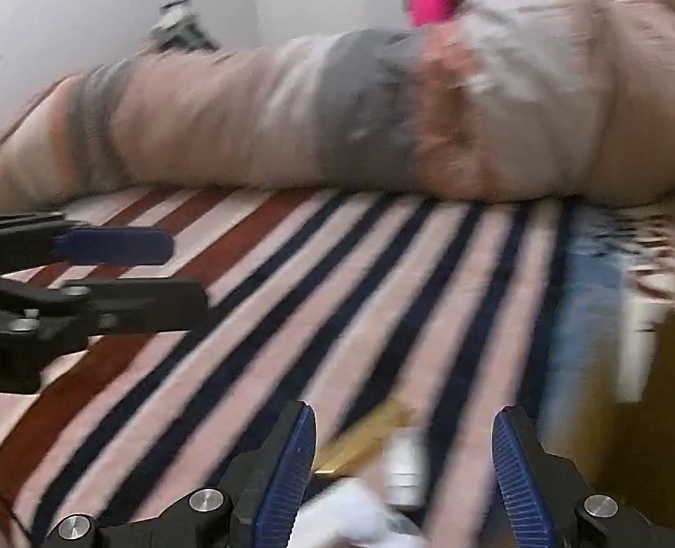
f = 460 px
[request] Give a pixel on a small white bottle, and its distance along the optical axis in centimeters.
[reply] (x=407, y=462), 29.9 cm
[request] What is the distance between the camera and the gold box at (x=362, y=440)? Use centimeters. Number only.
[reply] 32.8
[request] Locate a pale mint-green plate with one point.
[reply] No pale mint-green plate visible.
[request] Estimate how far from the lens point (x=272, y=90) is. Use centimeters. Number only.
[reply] 67.0
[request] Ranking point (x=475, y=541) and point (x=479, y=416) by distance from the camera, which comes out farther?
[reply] point (x=479, y=416)
